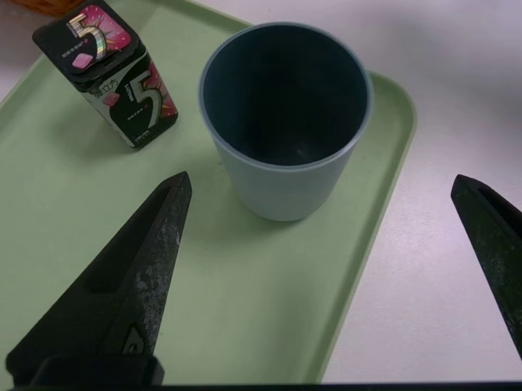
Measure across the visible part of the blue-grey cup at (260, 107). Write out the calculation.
True size ≈ 6.8 cm
Edges: (202, 76), (350, 155)
Size in the image = √((350 - 202)² + (155 - 76)²) = 168 px
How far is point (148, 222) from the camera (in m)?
0.094
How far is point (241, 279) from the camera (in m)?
0.221
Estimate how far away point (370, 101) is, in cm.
14.2
